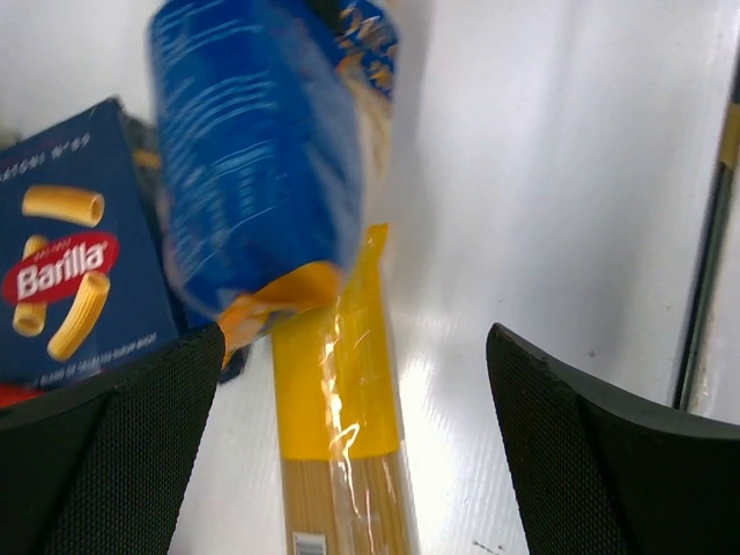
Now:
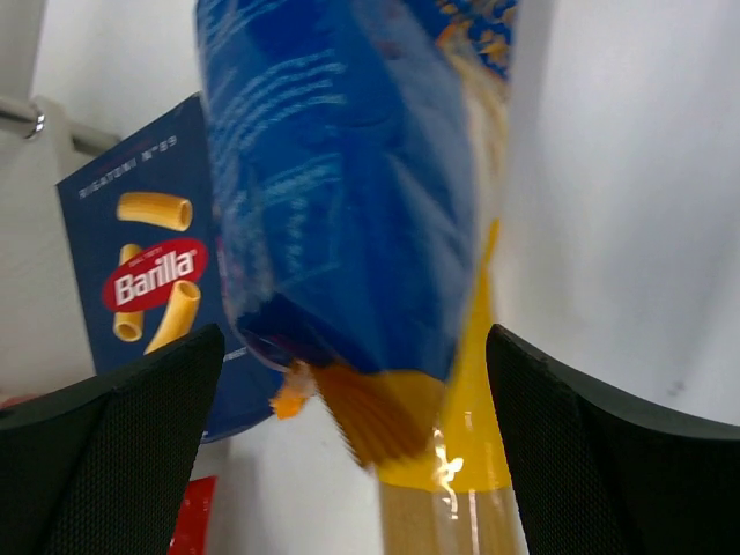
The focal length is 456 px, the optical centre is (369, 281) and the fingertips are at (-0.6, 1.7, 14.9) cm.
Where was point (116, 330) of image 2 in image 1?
[15, 324]
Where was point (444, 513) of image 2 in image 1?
[340, 479]
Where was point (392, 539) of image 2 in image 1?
[293, 510]
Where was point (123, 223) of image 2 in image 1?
[28, 217]
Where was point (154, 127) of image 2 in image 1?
[66, 126]
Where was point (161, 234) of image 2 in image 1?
[69, 228]
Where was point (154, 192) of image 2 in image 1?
[64, 186]
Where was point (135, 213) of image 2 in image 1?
[42, 207]
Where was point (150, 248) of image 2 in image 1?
[58, 240]
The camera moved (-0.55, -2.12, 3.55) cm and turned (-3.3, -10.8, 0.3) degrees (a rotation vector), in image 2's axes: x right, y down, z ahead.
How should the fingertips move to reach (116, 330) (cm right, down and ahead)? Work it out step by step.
In image 1: (15, 324)
Lens distortion: small
Without the rotation = (15, 324) rotated by (3.3, 10.8, -0.3) degrees = (137, 296)
Shift in y = 296 - 330 = -34 px
Pixels from centre = 296 - 281 = 15 px
Depth = (focal length × move down - pixels from centre × move ahead) / shift = (456 × (-2.12) - 15 × 3.55) / (-34) = (-966.72 - 53.25) / (-34) = -1019.97 / (-34) = 30.0 cm
Right of the camera ≈ -16.9 cm
Down from the camera ≈ 3.2 cm
From the fingertips = (right, down, depth) - fingertips = (-16.9, 3.2, 30.0) - (-0.6, 1.7, 14.9) = (-16.3, 1.5, 15.1) cm
Between the fingers? no
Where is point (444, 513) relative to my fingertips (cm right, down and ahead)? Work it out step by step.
In image 1: (340, 479)
Lens distortion: small
Without the rotation = (340, 479) rotated by (3.3, 10.8, -0.3) degrees = (427, 449)
Shift in y = 449 - 513 = -64 px
Pixels from centre = 449 - 281 = 168 px
Depth = (focal length × move down - pixels from centre × move ahead) / shift = (456 × (-2.12) - 168 × 3.55) / (-64) = (-966.72 - 596.4) / (-64) = -1563.12 / (-64) = 24.4 cm
Right of the camera ≈ 4.0 cm
Down from the camera ≈ 12.6 cm
From the fingertips = (right, down, depth) - fingertips = (4.0, 12.6, 24.4) - (-0.6, 1.7, 14.9) = (4.6, 10.9, 9.5) cm
Between the fingers? no
